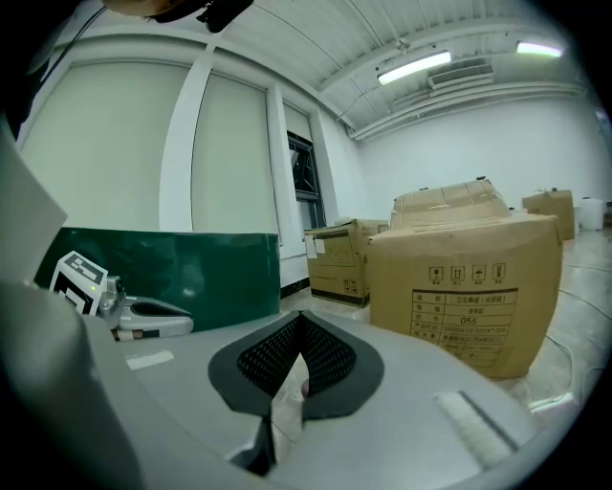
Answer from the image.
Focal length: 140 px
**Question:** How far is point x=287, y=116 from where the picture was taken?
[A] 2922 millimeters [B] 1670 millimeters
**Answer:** [B] 1670 millimeters

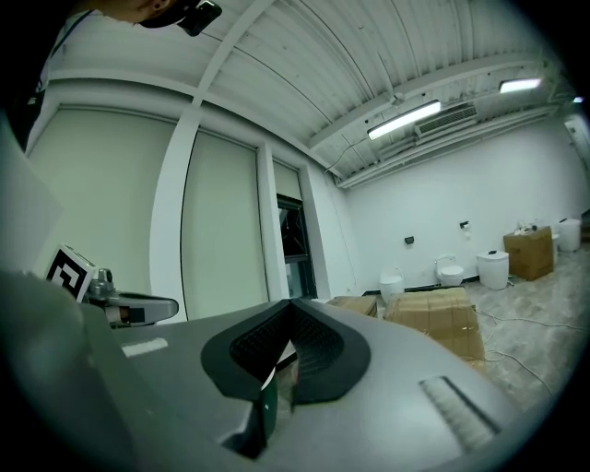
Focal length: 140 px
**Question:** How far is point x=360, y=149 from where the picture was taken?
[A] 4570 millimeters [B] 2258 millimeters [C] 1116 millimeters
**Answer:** [B] 2258 millimeters

